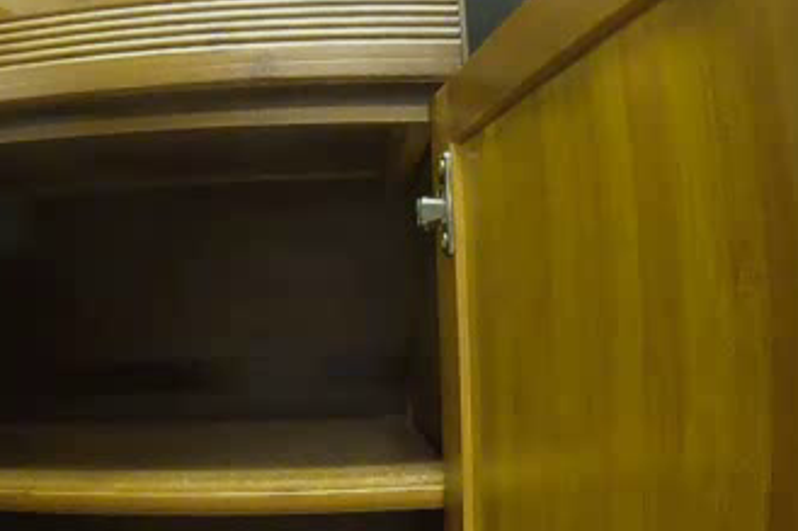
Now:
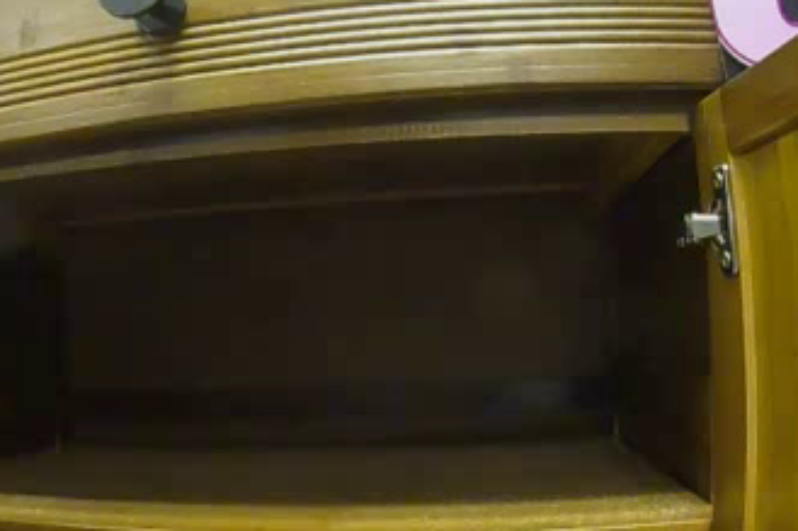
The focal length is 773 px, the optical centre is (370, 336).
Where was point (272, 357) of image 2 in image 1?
[82, 336]
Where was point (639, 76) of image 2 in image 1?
[381, 70]
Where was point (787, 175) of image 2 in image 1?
[488, 161]
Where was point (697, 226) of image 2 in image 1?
[427, 210]
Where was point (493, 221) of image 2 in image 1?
[294, 207]
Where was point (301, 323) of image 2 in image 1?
[110, 304]
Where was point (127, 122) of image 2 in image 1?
out of view
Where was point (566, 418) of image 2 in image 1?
[362, 397]
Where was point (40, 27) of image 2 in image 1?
out of view
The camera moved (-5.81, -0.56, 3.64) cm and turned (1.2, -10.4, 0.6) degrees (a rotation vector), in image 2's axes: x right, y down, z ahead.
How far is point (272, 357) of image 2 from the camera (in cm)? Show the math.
In image 1: (82, 336)
Lens distortion: too large to triangulate
Depth ≈ 78.0 cm
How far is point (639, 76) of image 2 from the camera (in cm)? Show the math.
In image 1: (381, 70)
Lens distortion: too large to triangulate
Depth ≈ 34.4 cm
